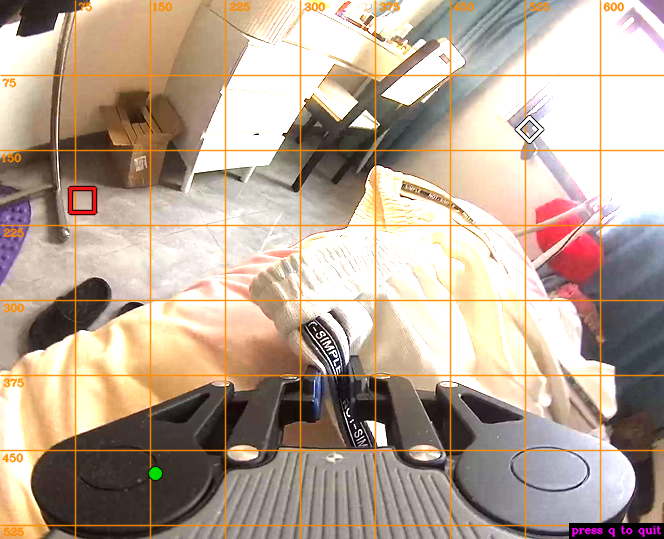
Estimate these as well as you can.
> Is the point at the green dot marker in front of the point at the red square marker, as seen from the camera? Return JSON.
{"value": true}
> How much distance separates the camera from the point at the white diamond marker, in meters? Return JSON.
{"value_m": 1.333}
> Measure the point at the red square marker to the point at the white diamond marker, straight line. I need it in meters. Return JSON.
{"value_m": 2.130}
